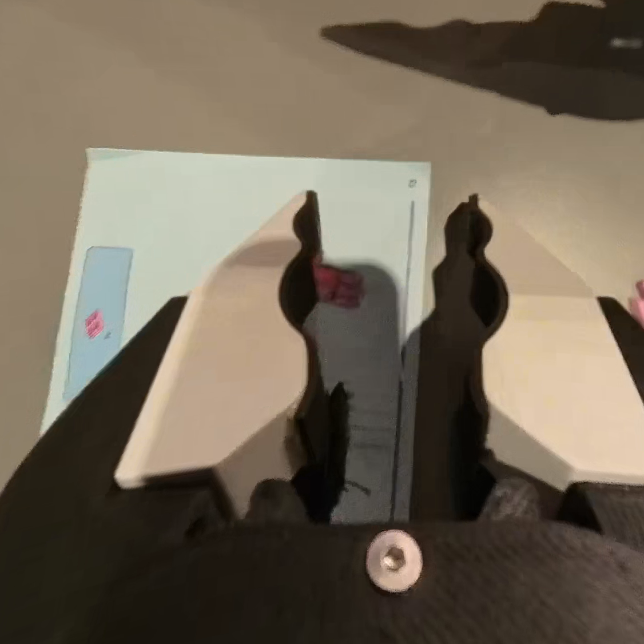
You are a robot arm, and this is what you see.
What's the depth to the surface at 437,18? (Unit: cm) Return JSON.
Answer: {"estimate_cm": 14.9}
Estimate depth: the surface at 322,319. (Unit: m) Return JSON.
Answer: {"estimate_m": 0.162}
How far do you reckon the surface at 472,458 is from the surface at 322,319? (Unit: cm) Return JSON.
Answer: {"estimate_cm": 6.7}
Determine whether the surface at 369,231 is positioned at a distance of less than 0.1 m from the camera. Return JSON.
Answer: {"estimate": false}
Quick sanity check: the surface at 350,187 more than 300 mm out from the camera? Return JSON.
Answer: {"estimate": false}
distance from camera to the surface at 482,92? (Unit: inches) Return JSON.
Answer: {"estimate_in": 5.8}
